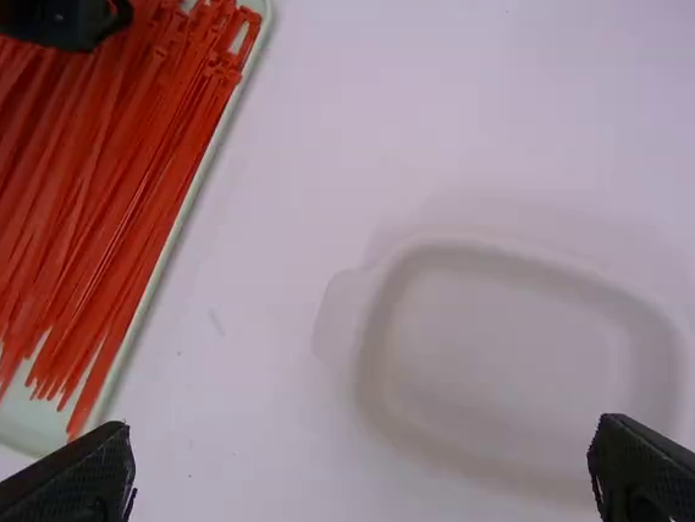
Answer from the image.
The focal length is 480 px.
Is the surface at (561, 427) nearer the camera than the surface at (533, 99), or is it the reverse?
The surface at (561, 427).
Is the surface at (12, 1) nearer the camera than the surface at (595, 257), or is it the reverse?
The surface at (12, 1).
Guess how far the white plastic container at (519, 362) is from the lens.
30.6 centimetres.
In this picture, how far from the camera is the surface at (58, 331)?
33.8 centimetres.
Please tell me the depth of the surface at (191, 209) as seen from the camera.
35.0 centimetres.
Tell me the distance from the viewpoint to the surface at (254, 452).
31.4 centimetres.
Tell me the distance between the white plastic container at (519, 362) and the surface at (561, 427).
4.7 centimetres.
